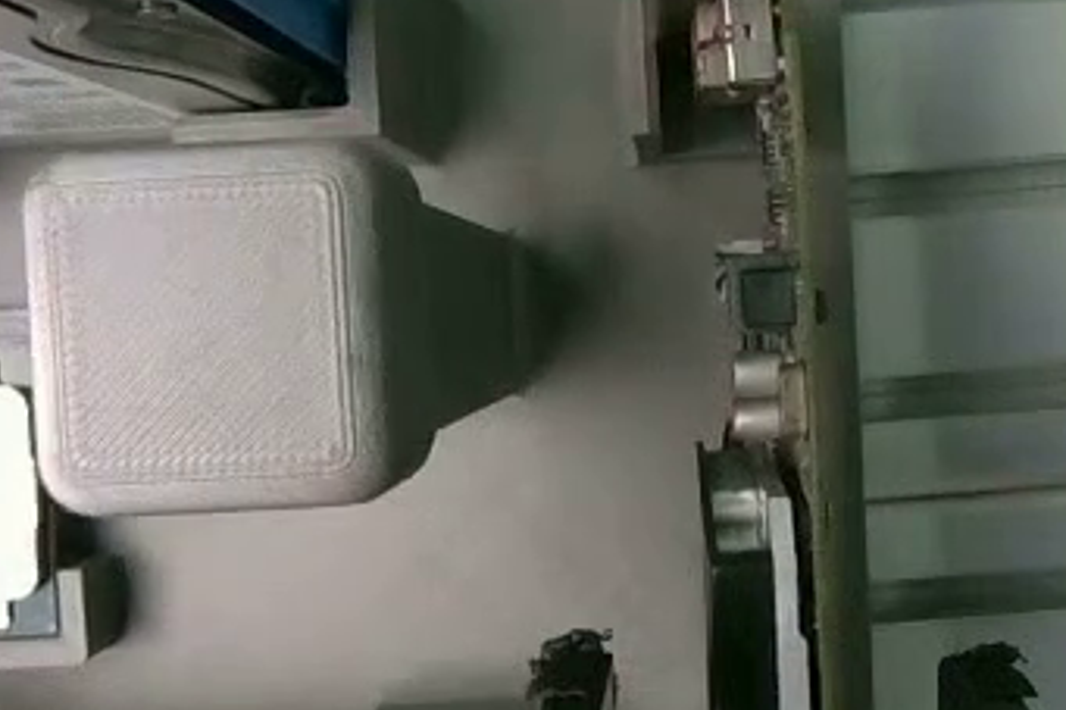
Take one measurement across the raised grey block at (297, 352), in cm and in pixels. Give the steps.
Actual size ≈ 2.8 cm
Edges: (287, 146), (305, 505)
Apparent size = √((305 − 287)² + (505 − 146)²) = 359 px
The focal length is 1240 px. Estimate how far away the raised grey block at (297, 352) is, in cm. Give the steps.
Distance = focal length × actual size / apparent size = 1240 × 2.8 / 359 = 9.7 cm
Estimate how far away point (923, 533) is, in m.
0.24
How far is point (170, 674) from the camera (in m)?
0.23
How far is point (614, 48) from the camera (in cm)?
23.5
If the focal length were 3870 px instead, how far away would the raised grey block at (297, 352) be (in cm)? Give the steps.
Distance = focal length × actual size / apparent size = 3870 × 2.8 / 359 = 30.2 cm
